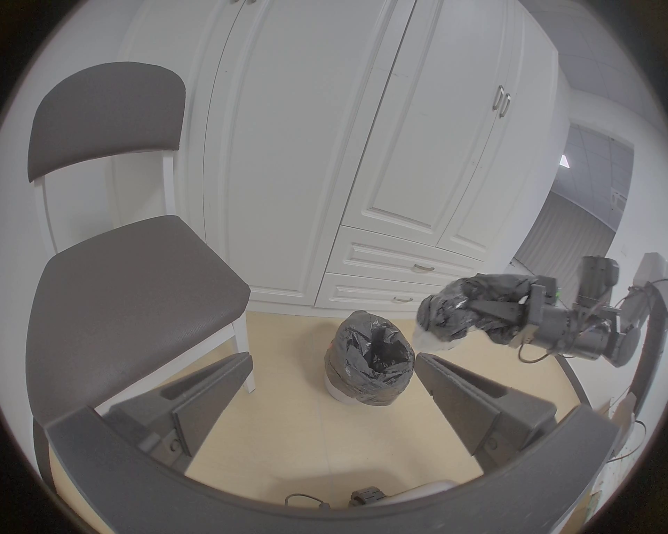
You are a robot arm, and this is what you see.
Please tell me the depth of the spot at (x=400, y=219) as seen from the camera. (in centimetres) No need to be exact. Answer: 55
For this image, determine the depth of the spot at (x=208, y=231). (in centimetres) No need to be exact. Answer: 47
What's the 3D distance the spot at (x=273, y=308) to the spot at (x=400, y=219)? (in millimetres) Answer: 585
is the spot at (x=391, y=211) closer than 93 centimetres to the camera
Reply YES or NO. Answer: YES
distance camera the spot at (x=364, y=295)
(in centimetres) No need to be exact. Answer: 74
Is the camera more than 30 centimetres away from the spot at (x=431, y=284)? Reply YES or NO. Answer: YES
